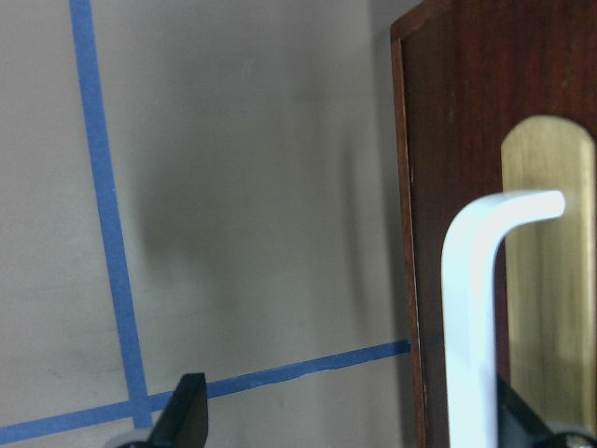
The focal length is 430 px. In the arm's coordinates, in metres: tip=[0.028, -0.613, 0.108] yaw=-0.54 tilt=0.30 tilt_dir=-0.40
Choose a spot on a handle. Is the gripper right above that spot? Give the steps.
Handle: at (476, 309)
Where the gripper would land: (269, 307)
Error right in the image ≈ 0.034 m
Error up in the image ≈ 0.033 m
Image right, in the arm's axes = (cos(yaw), sin(yaw)) = (cos(-0.54), sin(-0.54)) = (0.858, -0.514)
Image up, in the arm's axes = (-sin(yaw), cos(yaw)) = (0.514, 0.858)
Move = error right × image right + error up × image up = 0.034 × (0.858, -0.514) + 0.033 × (0.514, 0.858) = (0.046, 0.011) m
New position = tip + move = (0.028, -0.613) + (0.046, 0.011) = (0.074, -0.602) m
Length of the move = √(0.046² + 0.011²) = 0.047 m
Lined up (within 0.02 m)? 0.047 ≥ 0.02, so no
